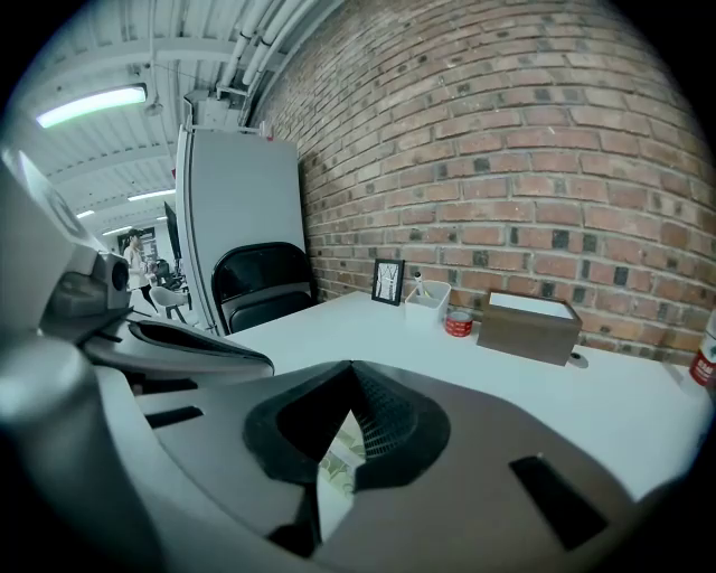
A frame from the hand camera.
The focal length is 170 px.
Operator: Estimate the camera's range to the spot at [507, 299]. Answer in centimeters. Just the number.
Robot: 30.2
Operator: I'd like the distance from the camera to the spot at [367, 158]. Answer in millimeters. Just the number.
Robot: 527
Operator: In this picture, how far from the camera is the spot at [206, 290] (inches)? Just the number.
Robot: 20.9
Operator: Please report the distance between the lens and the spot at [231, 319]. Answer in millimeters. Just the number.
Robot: 574
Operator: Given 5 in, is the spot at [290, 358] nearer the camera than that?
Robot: nope
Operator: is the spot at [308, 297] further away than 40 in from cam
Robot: nope
